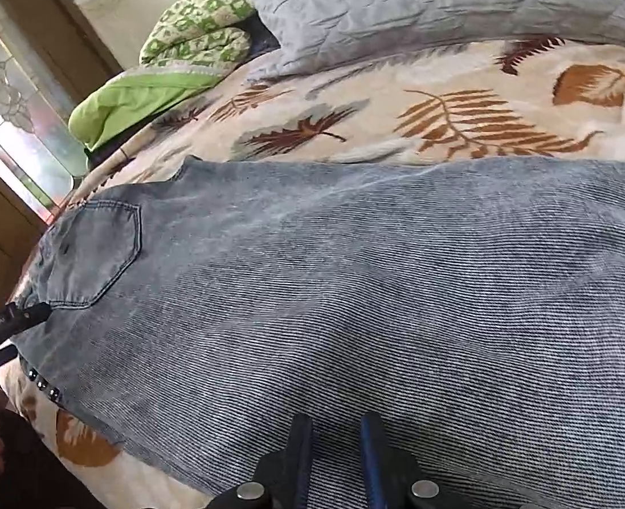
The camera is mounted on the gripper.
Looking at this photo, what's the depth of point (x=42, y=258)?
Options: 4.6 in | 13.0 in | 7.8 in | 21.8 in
13.0 in
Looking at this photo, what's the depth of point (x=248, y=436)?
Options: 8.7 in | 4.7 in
4.7 in
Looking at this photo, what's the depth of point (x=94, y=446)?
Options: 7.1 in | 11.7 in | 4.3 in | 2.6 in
7.1 in
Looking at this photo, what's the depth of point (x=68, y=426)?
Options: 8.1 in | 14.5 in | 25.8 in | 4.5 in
8.1 in
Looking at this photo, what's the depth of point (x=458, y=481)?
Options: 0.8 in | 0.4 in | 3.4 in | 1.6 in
3.4 in
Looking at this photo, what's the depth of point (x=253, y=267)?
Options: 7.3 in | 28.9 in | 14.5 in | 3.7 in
7.3 in
